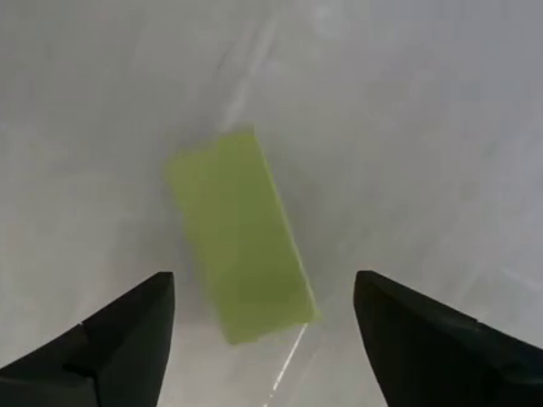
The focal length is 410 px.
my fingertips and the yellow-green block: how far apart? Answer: 0.8 inches
